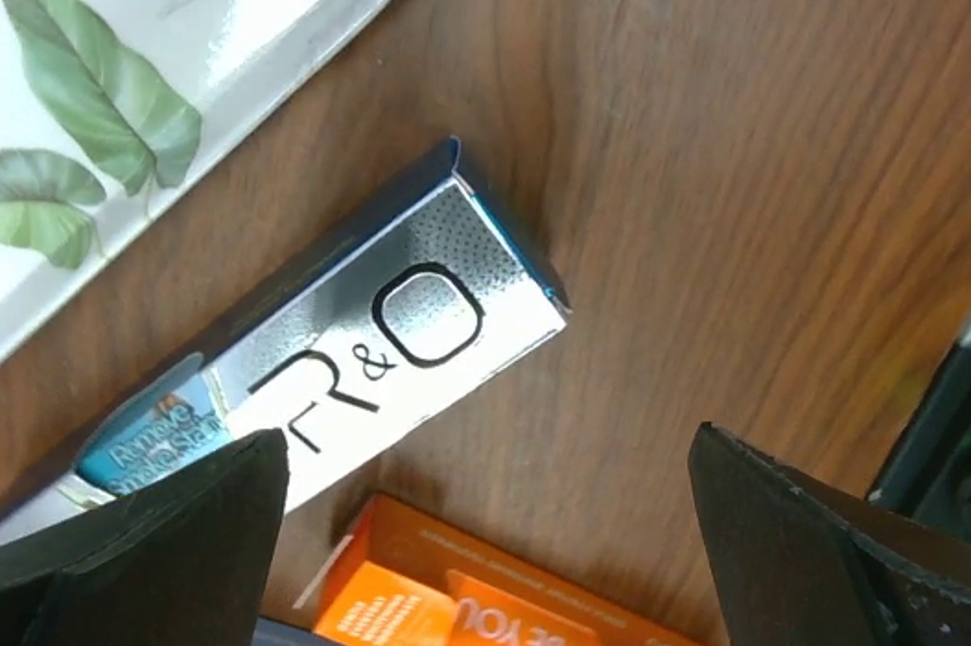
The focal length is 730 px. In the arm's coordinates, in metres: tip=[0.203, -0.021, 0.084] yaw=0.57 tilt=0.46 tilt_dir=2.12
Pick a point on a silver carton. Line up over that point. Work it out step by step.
Silver carton: at (373, 350)
Spot straight below the gripper: (489, 371)
Gap right in the image ~ -0.028 m
Gap up in the image ~ 0.006 m
Image right, in the arm's axes = (cos(yaw), sin(yaw)) = (cos(0.57), sin(0.57)) = (0.842, 0.540)
Image up, in the arm's axes = (-sin(yaw), cos(yaw)) = (-0.540, 0.842)
Move = gap right * image right + gap up * image up = -0.028 * (0.842, 0.540) + 0.006 * (-0.540, 0.842) = (-0.027, -0.010) m
New position = tip + move = (0.203, -0.021) + (-0.027, -0.010) = (0.176, -0.031) m
Distance to move = sqrt((-0.027)**2 + (-0.010)**2) = 0.029 m
Lined up before the move (within 0.02 m)? 0.029 >= 0.02, so no
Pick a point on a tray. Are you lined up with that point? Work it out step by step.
Tray: at (170, 17)
Spot straight below the gripper: (489, 371)
Gap right in the image ~ -0.077 m
Gap up in the image ~ 0.082 m
Image right, in the arm's axes = (cos(yaw), sin(yaw)) = (cos(0.57), sin(0.57)) = (0.842, 0.540)
Image up, in the arm's axes = (-sin(yaw), cos(yaw)) = (-0.540, 0.842)
Move = gap right * image right + gap up * image up = -0.077 * (0.842, 0.540) + 0.082 * (-0.540, 0.842) = (-0.109, 0.027) m
New position = tip + move = (0.203, -0.021) + (-0.109, 0.027) = (0.094, 0.006) m
Distance to move = sqrt((-0.109)**2 + 0.027**2) = 0.112 m
Lined up (within 0.02 m)? 0.112 >= 0.02, so no
